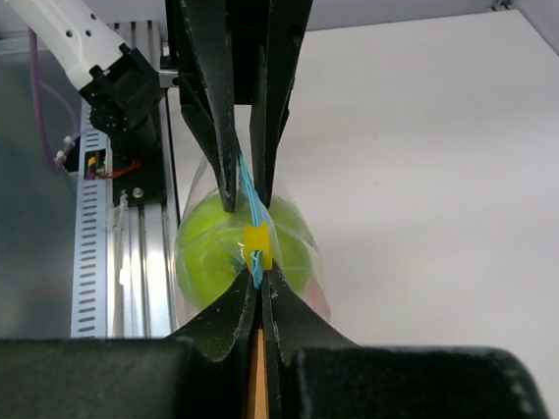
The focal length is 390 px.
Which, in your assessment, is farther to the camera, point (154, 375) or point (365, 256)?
point (365, 256)

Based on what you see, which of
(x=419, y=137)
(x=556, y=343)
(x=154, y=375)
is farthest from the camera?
(x=419, y=137)

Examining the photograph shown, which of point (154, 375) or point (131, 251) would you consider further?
point (131, 251)

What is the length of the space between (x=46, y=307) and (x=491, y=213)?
0.575m

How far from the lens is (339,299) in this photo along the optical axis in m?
0.454

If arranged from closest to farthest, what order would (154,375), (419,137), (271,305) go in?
(154,375)
(271,305)
(419,137)

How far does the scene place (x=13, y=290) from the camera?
0.438m

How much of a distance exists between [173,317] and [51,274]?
0.528 ft

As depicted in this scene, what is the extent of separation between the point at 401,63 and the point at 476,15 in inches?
9.29

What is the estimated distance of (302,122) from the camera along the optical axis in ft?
1.964

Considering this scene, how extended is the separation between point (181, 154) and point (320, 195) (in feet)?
0.687

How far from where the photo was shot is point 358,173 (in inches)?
21.77

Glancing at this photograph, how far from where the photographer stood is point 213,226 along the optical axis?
188mm

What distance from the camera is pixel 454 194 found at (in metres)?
0.542

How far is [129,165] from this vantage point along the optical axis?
1.721ft

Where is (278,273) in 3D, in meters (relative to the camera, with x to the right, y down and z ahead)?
(0.000, 0.021, 0.126)

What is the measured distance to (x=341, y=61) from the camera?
2.223ft

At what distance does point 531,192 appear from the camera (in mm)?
550

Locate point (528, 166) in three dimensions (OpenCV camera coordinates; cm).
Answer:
(36.8, -6.4, 57.5)

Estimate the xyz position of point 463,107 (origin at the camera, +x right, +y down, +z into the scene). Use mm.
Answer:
(300, -167, 633)

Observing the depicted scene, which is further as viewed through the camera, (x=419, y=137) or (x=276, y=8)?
(x=419, y=137)

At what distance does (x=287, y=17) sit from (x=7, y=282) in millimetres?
459

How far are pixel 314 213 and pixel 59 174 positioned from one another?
0.358 m
